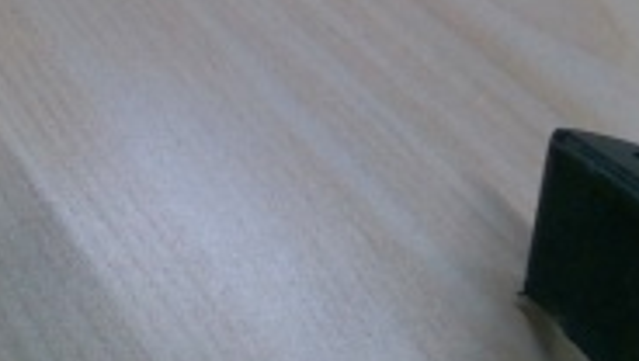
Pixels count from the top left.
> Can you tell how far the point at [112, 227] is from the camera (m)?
0.113 m
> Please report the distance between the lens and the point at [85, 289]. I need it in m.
0.108 m
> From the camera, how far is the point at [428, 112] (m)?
0.129 m
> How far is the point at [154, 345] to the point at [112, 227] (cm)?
1.9 cm
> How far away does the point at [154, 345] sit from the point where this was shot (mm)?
106 mm
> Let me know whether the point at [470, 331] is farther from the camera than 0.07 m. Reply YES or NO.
YES
